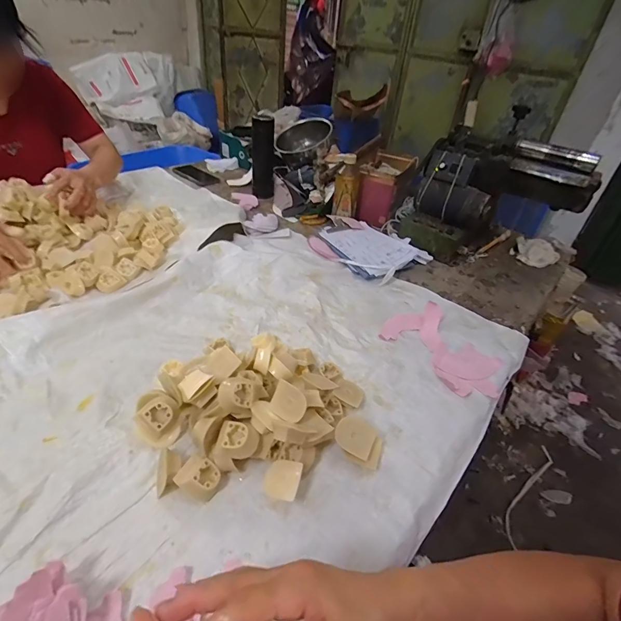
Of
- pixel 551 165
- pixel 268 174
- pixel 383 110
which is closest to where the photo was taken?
pixel 551 165

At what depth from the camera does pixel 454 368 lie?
59.5 centimetres

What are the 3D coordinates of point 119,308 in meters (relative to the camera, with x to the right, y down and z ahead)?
(-0.320, -0.004, 0.601)

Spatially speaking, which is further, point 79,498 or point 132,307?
point 132,307

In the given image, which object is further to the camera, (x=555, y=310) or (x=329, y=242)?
(x=555, y=310)

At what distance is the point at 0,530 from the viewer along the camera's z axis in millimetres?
366

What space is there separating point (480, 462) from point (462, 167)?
0.957 m

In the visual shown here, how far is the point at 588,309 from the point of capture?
1.976 metres

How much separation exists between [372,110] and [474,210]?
6.030 feet

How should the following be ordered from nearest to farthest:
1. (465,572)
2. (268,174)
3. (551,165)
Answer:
(465,572)
(551,165)
(268,174)

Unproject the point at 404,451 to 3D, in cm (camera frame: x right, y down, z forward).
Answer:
(12.6, 18.9, 48.1)

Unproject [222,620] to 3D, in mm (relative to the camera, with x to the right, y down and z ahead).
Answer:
(-53, 187, 216)

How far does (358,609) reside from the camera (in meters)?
0.226

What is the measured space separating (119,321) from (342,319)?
38.7cm

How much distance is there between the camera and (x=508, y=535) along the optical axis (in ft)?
3.435

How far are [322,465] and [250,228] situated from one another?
62.7 cm

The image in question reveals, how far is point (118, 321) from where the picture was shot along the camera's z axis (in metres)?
0.594

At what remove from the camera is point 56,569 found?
1.052 feet

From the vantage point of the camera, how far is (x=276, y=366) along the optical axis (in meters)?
0.511

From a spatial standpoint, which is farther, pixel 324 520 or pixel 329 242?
pixel 329 242

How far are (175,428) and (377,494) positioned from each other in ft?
0.877

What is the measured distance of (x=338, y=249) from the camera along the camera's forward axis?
847mm
